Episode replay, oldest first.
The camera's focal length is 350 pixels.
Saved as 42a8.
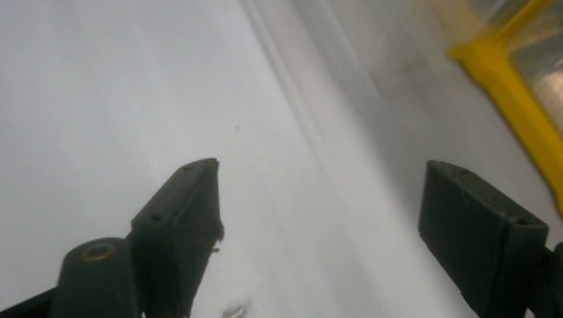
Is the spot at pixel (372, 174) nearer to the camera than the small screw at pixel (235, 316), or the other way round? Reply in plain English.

Between the small screw at pixel (235, 316) and the spot at pixel (372, 174), the one more in the foreground is the small screw at pixel (235, 316).

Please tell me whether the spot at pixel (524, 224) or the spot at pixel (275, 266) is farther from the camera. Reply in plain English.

Between the spot at pixel (275, 266) and the spot at pixel (524, 224), the one that lies farther from the camera is the spot at pixel (275, 266).

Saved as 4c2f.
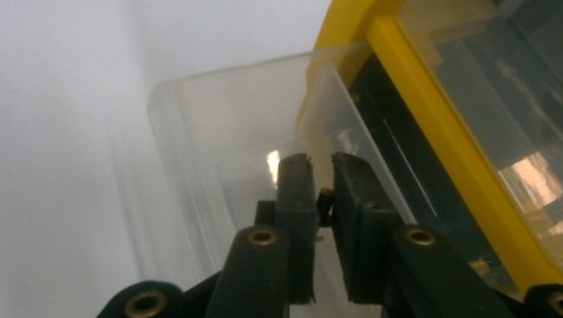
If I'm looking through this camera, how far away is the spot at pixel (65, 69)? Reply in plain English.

The photo places the spot at pixel (65, 69) at a depth of 9.7 in.

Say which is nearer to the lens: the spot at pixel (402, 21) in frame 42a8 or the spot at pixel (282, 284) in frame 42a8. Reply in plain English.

Comparing the spot at pixel (402, 21) in frame 42a8 and the spot at pixel (282, 284) in frame 42a8, the smaller distance from the camera belongs to the spot at pixel (282, 284) in frame 42a8.

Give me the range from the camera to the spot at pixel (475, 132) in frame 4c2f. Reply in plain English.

The spot at pixel (475, 132) in frame 4c2f is at a depth of 5.0 in.

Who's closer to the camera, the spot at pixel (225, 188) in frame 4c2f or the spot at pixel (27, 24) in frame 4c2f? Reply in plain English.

In the comparison between the spot at pixel (225, 188) in frame 4c2f and the spot at pixel (27, 24) in frame 4c2f, the closer to the camera is the spot at pixel (225, 188) in frame 4c2f.

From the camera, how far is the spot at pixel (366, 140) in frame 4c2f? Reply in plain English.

From the lens, the spot at pixel (366, 140) in frame 4c2f is about 5.4 in away.

